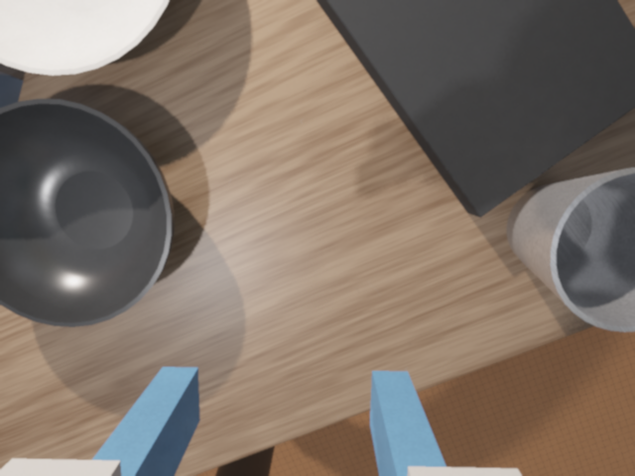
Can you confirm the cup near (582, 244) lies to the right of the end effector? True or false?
True
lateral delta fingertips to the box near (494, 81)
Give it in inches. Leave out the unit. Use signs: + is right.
4.8
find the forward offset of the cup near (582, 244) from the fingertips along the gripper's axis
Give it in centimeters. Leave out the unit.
19.0
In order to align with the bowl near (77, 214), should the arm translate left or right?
left
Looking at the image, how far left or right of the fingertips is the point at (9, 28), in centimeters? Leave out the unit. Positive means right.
-19.8
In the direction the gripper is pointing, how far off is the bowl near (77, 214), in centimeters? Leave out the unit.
19.6
